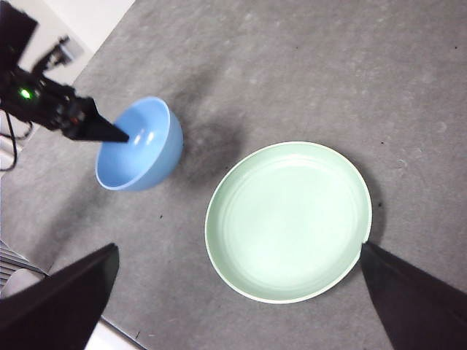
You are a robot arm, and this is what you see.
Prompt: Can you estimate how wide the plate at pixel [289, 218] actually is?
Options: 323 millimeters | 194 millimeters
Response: 194 millimeters

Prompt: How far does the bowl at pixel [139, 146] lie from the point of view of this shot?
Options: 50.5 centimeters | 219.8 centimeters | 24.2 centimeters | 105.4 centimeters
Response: 50.5 centimeters

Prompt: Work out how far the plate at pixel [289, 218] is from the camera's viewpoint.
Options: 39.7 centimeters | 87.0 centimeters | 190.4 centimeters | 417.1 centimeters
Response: 39.7 centimeters

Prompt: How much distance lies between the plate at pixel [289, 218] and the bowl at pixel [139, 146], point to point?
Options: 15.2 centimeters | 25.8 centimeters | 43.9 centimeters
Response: 25.8 centimeters

